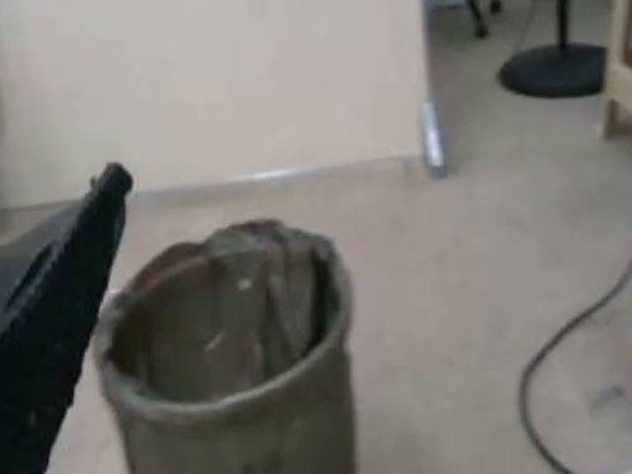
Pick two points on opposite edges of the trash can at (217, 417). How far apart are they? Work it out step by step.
Real size: about 21.1 cm
Edges: (117, 420), (353, 413)
Size in the image = sqrt((353 - 117)^2 + (420 - 413)^2) = 236 px
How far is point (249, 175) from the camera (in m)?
1.615
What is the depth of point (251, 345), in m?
0.735
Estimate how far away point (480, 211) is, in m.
1.315
